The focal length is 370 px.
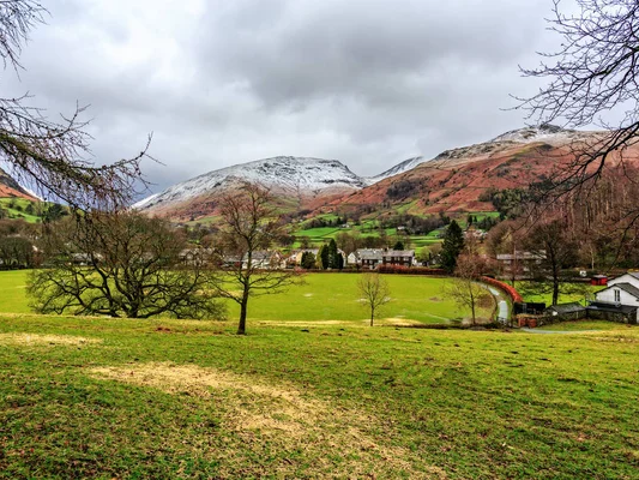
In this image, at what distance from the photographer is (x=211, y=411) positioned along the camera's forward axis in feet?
23.1

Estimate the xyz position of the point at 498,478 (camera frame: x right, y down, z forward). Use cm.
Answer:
(260, 346, 533)

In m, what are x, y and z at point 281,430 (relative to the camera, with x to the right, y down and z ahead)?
(-0.68, 3.36, 6.57)

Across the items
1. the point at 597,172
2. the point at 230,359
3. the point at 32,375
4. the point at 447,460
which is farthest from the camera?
the point at 230,359

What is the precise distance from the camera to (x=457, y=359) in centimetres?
1320

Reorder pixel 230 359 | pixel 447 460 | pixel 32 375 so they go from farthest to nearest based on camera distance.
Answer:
1. pixel 230 359
2. pixel 32 375
3. pixel 447 460

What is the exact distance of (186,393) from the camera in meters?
7.95

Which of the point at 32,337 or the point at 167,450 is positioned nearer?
the point at 167,450

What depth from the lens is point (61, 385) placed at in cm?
720

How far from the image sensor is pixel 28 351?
405 inches

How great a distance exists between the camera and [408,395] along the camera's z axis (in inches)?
351

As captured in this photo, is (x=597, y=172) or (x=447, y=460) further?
(x=447, y=460)

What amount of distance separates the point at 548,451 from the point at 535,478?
43.4 inches

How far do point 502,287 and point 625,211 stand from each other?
5641cm

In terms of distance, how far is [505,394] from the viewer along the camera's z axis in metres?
9.28

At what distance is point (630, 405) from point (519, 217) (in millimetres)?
7221

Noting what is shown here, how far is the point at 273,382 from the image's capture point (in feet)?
31.6

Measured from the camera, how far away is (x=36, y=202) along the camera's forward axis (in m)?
4.96

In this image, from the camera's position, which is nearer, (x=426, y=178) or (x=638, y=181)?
(x=638, y=181)

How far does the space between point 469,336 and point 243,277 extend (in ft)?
46.6

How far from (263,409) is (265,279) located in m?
11.7

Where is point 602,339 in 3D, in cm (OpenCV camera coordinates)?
(1728, 605, 2222)

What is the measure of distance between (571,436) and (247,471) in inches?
236
